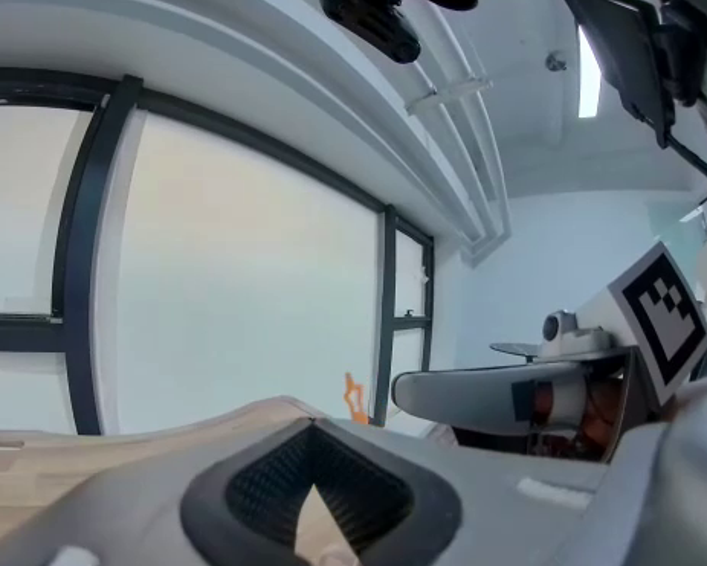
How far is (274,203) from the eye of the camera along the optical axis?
988mm

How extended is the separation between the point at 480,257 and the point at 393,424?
2276 mm

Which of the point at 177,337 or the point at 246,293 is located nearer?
the point at 177,337

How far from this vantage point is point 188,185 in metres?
0.685

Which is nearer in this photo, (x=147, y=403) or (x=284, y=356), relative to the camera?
(x=147, y=403)

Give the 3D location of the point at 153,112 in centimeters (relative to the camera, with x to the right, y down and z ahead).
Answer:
(-69.1, -66.5, 55.0)

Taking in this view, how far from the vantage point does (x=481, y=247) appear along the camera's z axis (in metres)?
2.847

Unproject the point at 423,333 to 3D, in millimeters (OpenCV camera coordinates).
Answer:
(689, 478, 2211)

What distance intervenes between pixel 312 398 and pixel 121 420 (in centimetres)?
88.2

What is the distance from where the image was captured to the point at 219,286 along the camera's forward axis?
0.771 meters

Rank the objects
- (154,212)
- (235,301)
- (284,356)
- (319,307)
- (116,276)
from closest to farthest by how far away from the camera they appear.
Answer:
(116,276)
(154,212)
(235,301)
(284,356)
(319,307)

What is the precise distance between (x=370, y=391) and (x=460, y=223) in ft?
6.405

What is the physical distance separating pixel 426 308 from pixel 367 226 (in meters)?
1.105

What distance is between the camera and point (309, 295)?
1.131m

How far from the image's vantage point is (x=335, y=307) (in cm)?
127.6

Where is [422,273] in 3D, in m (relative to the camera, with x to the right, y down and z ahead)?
(0.655, -0.090, 2.214)

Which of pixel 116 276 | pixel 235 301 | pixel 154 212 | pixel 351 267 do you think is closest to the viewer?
pixel 116 276

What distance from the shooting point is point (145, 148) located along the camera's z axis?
55.2 cm

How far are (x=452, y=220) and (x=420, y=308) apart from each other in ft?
2.829

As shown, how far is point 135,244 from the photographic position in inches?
21.22

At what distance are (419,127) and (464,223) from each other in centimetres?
151.1

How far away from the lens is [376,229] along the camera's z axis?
64.97 inches

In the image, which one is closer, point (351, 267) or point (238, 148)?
point (238, 148)
